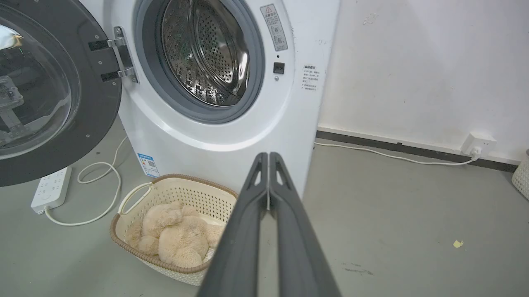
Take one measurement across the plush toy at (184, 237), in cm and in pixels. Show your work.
Real size ≈ 19.5 cm
Edges: (144, 217), (207, 249)
Apparent size = √((207 − 144)² + (249 − 217)²) = 71 px
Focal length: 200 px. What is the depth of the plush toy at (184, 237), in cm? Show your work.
Depth = focal length × real size / apparent size = 200 × 19.5 / 71 = 54.9 cm
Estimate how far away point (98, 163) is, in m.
0.896
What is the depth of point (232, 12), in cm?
37.1
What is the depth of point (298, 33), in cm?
35.6
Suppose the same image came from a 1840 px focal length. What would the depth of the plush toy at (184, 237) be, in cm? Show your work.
Depth = focal length × real size / apparent size = 1840 × 19.5 / 71 = 505.4 cm
